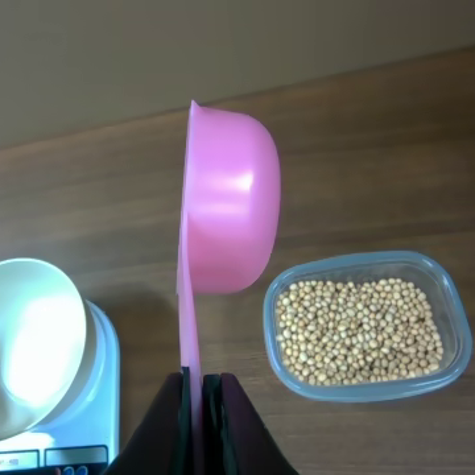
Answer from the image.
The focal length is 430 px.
I need the width of the bowl seen at (401, 264).
a) 46 centimeters b) 16 centimeters c) 27 centimeters
=> b) 16 centimeters
From this vantage point, how far off is the bowl seen at (401, 264)?
a) 38 centimeters b) 76 centimeters
=> a) 38 centimeters
